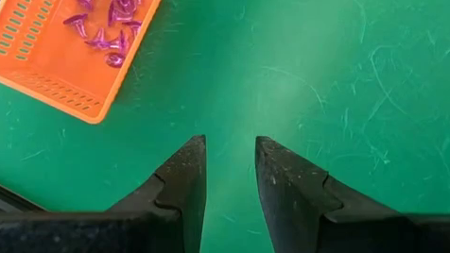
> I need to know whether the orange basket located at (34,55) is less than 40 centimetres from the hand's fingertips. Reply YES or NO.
YES
